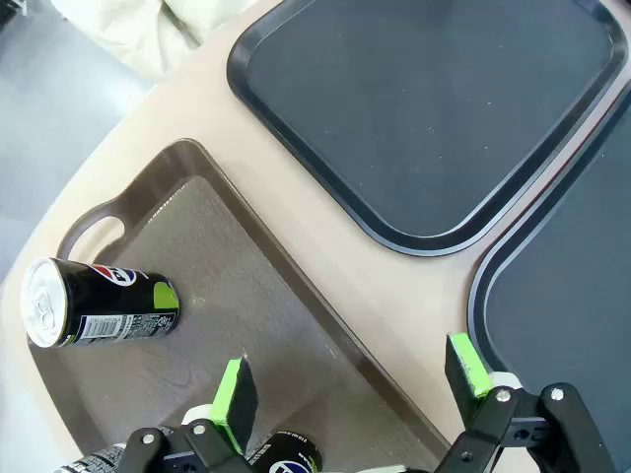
please estimate depth for point 160,374
Use inches. Number only.
Answer:
10.3
Is point 577,442 at less than 2 inches from the camera? Answer yes or no.
Answer:
No
What's the distance from my viewpoint to point 353,268 (inches)? Number only.
Answer:
9.7
Work out how far point 167,206 is from the camera's viewpoint. Use inches. Number only.
Answer:
10.8
How far does point 110,415 lie from the point of view of this shot (inches)? Number only.
Answer:
10.6
Quick check: how far is point 265,23 from point 353,268 (inches)? Number only.
Answer:
9.2
What's the range from the camera to point 265,23 (inches)? Number only.
Answer:
10.8
